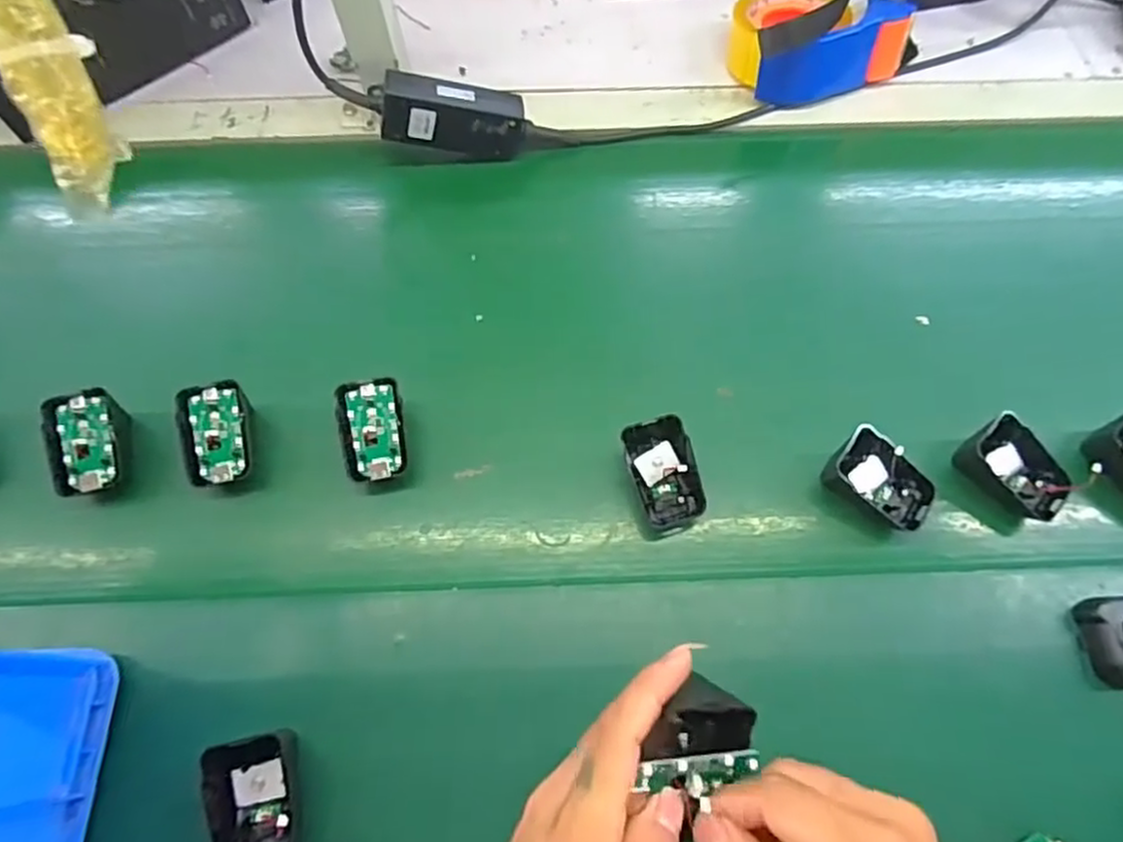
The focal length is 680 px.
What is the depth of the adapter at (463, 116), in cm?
57.7
